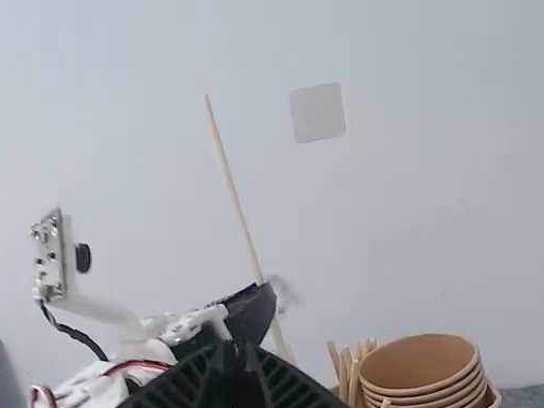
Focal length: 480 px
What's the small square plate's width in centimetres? ~5.6 cm
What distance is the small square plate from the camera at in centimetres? ~50.9 cm
